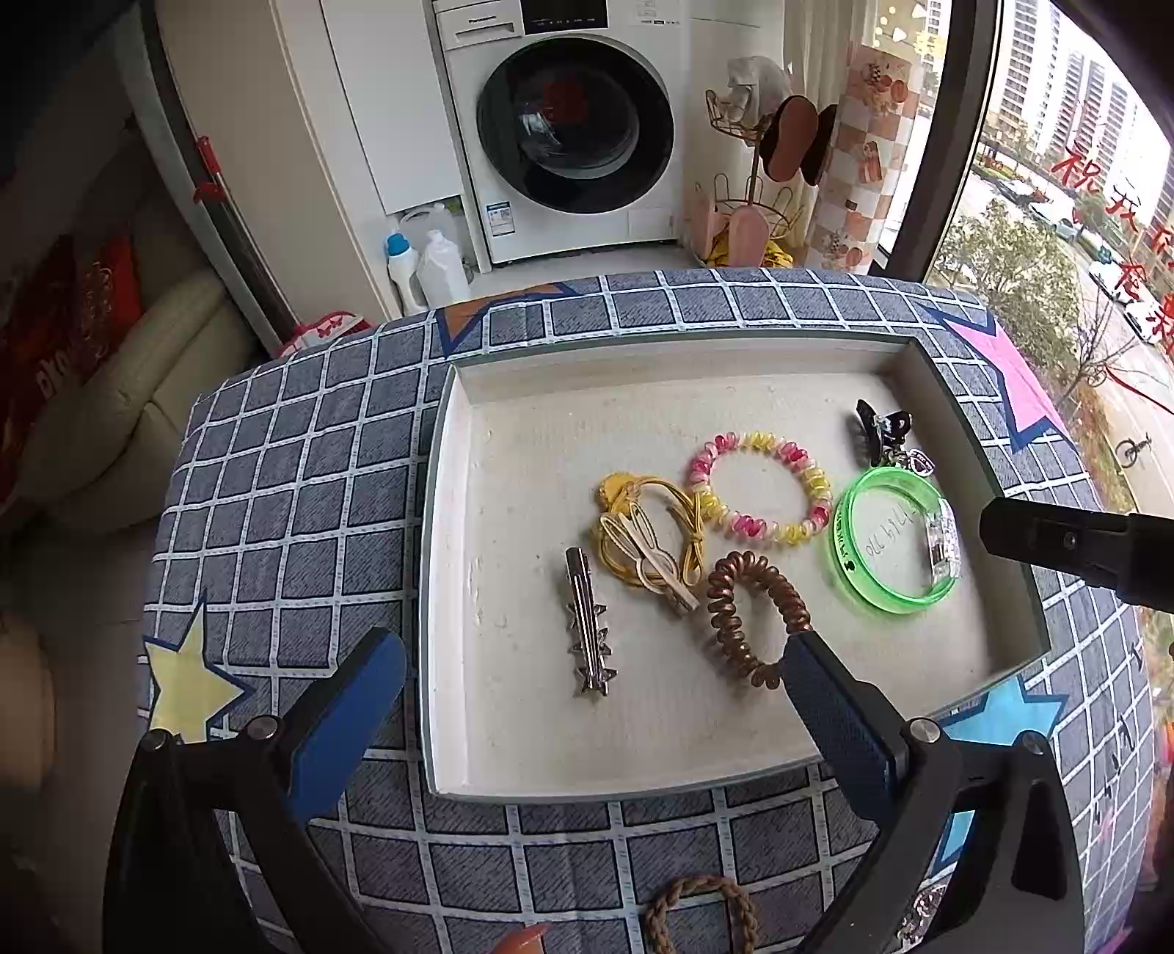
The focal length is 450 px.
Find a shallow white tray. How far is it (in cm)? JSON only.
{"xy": [447, 587], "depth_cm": 19.3}
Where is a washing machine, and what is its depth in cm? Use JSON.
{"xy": [572, 125], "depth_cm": 80.7}
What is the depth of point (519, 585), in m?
0.203
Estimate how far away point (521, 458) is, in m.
0.236
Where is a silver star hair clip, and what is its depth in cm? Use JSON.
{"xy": [588, 624], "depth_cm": 18.4}
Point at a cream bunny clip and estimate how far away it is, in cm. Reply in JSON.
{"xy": [644, 546], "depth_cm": 19.5}
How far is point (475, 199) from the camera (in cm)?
102.9
